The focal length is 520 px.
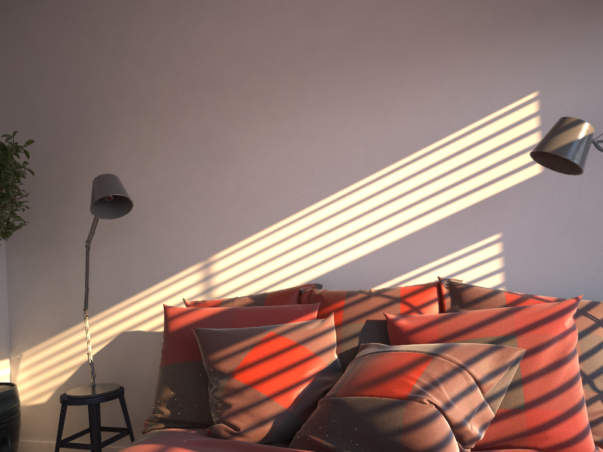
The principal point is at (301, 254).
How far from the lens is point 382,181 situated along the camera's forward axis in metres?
2.64

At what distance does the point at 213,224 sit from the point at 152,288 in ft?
1.80

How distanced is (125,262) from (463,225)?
6.46 feet

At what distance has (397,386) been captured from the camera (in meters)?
1.61

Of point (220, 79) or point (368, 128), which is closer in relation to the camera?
point (368, 128)

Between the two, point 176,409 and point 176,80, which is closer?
point 176,409

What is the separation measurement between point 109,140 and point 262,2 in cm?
123

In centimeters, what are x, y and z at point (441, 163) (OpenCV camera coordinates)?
(68, -44, 255)

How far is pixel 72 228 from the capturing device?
3288mm

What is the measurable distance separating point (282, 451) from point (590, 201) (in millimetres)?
1747

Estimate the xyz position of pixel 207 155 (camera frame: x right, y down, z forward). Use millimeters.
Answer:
(-535, -568, 2971)

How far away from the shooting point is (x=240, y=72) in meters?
2.90

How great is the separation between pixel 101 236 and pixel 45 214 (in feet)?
1.52

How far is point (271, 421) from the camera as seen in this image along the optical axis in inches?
72.6

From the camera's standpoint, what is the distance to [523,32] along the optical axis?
95.6 inches

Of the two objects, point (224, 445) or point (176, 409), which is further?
point (176, 409)

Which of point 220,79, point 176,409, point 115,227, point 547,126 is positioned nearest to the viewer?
point 176,409

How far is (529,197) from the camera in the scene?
242 cm

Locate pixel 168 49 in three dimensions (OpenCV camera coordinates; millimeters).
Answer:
(-782, -1205, 3056)

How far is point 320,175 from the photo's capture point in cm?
275

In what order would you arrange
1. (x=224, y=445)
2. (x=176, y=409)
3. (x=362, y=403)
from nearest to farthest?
(x=362, y=403)
(x=224, y=445)
(x=176, y=409)

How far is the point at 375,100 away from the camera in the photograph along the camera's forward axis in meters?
2.65

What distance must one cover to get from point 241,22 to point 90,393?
2.19 metres
